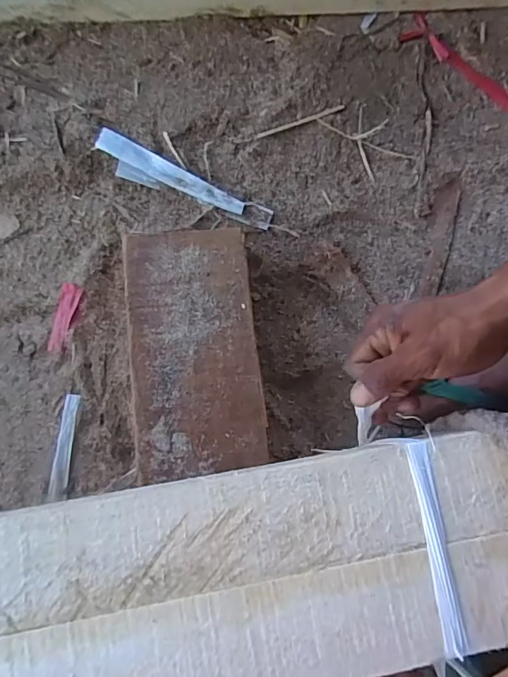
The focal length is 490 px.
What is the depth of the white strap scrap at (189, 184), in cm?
56.6
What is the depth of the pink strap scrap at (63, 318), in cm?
53.3
